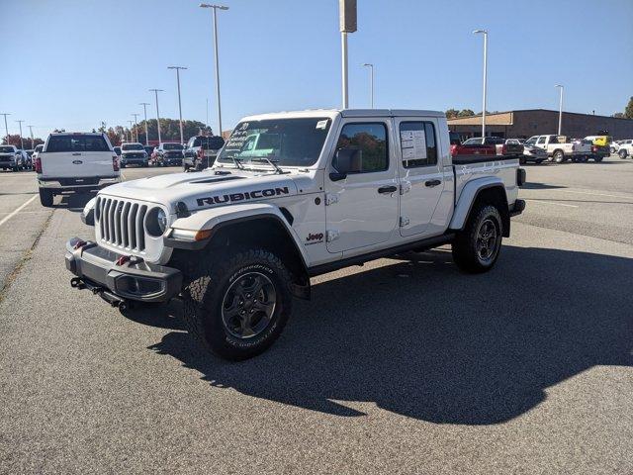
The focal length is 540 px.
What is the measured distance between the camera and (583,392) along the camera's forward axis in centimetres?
371

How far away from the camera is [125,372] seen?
13.5ft

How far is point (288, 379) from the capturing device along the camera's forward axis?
3.98m

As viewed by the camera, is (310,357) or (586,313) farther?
(586,313)

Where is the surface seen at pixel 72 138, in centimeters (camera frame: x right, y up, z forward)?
(-647, 264, 1436)

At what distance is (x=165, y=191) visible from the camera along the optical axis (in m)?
4.40

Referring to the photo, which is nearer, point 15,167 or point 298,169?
point 298,169

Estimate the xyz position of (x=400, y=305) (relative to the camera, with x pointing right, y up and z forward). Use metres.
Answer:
(0.87, -0.71, 5.65)

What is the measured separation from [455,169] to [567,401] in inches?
131

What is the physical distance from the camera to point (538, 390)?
374 cm

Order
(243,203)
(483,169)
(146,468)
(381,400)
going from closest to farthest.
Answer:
1. (146,468)
2. (381,400)
3. (243,203)
4. (483,169)

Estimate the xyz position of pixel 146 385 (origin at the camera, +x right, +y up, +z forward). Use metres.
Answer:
(-1.22, -1.07, 3.90)

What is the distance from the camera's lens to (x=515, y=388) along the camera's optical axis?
378 centimetres

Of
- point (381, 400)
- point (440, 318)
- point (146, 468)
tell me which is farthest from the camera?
point (440, 318)

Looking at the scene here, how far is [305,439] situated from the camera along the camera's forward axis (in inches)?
125

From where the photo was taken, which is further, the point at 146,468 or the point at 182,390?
the point at 182,390

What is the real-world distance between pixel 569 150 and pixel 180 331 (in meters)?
36.3

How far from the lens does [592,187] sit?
17.8m

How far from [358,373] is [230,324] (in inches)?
41.9

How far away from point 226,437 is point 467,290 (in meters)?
3.74

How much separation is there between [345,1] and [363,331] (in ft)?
29.1

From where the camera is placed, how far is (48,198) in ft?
47.9

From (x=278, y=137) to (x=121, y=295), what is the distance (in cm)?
224
